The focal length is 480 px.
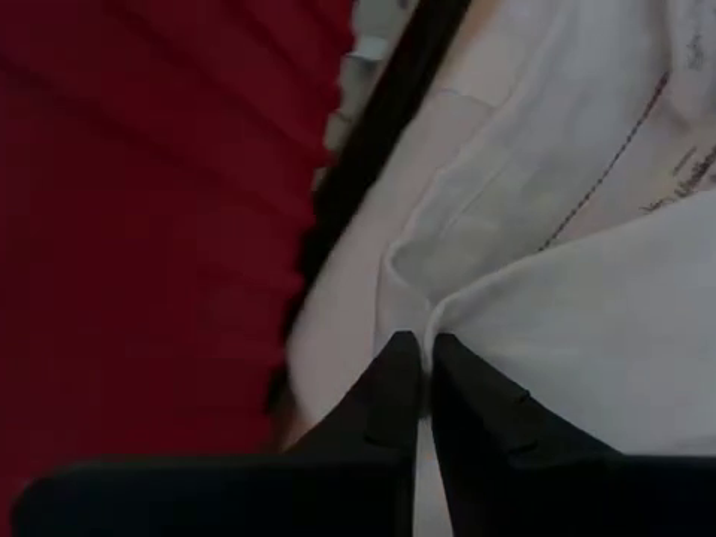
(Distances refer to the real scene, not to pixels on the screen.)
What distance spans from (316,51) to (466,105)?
79 mm

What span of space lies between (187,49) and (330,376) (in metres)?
0.156

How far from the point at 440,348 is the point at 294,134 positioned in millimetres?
163

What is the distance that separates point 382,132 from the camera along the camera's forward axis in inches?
10.53

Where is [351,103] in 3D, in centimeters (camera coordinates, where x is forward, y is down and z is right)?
(27.6, -9.4, -0.3)

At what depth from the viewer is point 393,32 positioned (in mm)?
275

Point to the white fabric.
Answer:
[627, 328]

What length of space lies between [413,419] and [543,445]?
1.8cm

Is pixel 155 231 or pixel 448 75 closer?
pixel 155 231

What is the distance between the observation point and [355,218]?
264 mm

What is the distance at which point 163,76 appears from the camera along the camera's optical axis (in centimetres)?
17.2

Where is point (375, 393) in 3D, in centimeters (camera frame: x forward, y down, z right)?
(7.4, 1.9, 0.3)

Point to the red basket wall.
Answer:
[88, 224]

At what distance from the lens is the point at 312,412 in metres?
0.244

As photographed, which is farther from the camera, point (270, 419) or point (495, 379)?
point (270, 419)

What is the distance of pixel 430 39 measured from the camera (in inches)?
10.60

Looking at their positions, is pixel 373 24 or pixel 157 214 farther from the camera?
pixel 373 24

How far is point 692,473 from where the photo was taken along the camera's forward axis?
34mm

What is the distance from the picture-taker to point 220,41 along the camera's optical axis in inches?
7.30
